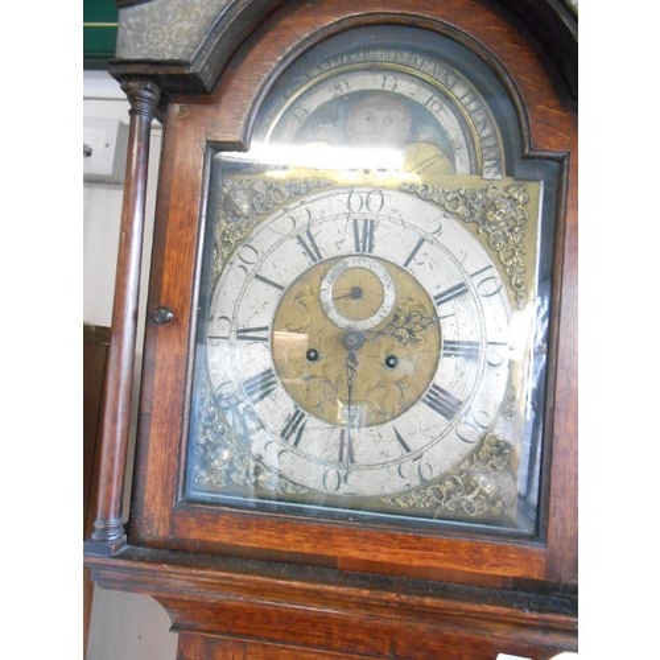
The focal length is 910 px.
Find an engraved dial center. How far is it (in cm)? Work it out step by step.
Position in the image: (355, 341)
Opposite edges: (345, 256), (367, 425)
Size in the image = sqrt((367 - 345)^2 + (425 - 256)^2) = 170 px
Physical size: about 15.8 cm
Distance = focal length * physical size / size in the image = 910 * 15.8 / 170 = 84.6 cm
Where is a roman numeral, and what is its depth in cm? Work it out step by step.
Position in the image: (442, 401)
Opposite edges: (427, 392), (457, 411)
Size in the image = sqrt((457 - 427)^2 + (411 - 392)^2) = 36 px
Physical size: about 3.2 cm
Distance = focal length * physical size / size in the image = 910 * 3.2 / 36 = 80.9 cm
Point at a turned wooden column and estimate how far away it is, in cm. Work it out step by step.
Position in the image: (124, 325)
Opposite edges: (104, 551), (140, 79)
Size in the image = sqrt((140 - 104)^2 + (551 - 79)^2) = 473 px
Physical size: about 43.0 cm
Distance = focal length * physical size / size in the image = 910 * 43.0 / 473 = 82.7 cm
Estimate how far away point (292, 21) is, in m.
0.851
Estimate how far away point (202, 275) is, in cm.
85.3
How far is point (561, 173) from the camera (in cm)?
82.7
